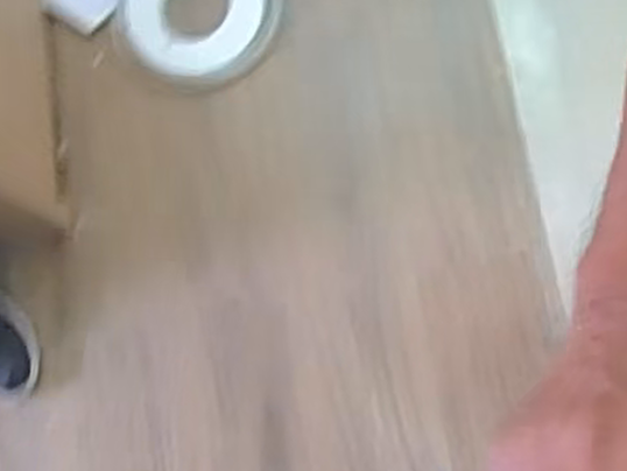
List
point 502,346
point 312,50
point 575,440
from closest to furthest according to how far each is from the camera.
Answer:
1. point 575,440
2. point 502,346
3. point 312,50

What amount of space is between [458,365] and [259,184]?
1.305 ft

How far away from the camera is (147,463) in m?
1.34

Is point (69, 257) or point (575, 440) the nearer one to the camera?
point (575, 440)

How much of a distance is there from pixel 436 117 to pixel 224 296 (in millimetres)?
425

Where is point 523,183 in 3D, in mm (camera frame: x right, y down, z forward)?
(317, -78, 1354)

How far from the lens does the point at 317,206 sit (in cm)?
138.4

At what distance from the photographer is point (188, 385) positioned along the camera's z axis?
134.8 cm

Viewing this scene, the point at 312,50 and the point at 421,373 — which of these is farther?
the point at 312,50

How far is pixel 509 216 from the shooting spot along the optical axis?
1.35 meters

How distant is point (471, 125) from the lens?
1396 mm

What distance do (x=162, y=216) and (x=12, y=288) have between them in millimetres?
231

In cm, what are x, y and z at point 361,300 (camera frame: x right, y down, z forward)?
(7.2, 9.4, 134.9)

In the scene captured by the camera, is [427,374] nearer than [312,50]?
Yes

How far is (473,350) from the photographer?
1323 mm

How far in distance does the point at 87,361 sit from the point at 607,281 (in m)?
1.15

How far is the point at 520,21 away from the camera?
4.481 feet

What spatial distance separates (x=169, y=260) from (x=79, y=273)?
128 millimetres

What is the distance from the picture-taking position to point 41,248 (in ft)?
4.46

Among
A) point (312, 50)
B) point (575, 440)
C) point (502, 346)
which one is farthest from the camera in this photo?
point (312, 50)

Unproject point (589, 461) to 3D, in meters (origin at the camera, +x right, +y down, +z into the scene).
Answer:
(0.075, 0.061, 0.246)

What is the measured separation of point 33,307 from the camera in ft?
4.50

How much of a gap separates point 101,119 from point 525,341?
0.70 meters
